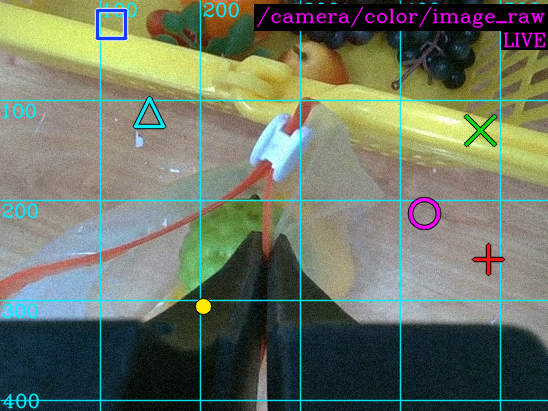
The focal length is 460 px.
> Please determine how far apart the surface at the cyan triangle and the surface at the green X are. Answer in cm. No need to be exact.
32 cm.
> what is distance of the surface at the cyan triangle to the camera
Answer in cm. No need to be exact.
40 cm.
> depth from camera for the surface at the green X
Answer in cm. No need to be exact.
14 cm.
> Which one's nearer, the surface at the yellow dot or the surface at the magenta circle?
The surface at the yellow dot.
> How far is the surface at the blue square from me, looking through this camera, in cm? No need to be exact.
40 cm.
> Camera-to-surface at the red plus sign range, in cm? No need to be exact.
37 cm.
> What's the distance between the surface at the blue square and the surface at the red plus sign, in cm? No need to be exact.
38 cm.
